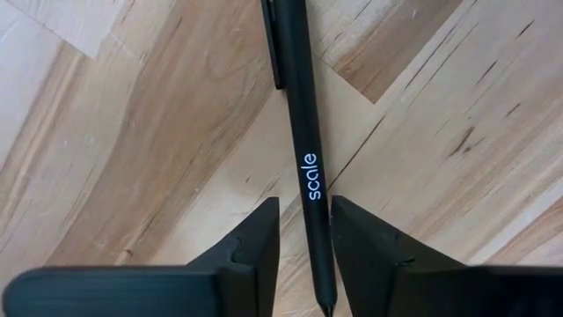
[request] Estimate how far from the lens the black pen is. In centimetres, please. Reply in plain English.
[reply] From where the picture was taken, the black pen is about 9.2 centimetres away.
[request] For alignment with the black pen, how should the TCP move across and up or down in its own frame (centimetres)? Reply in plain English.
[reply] In the wrist camera view, aligning the jaws with the black pen takes a move of 0.5 centimetres to the left and 5.2 centimetres up.
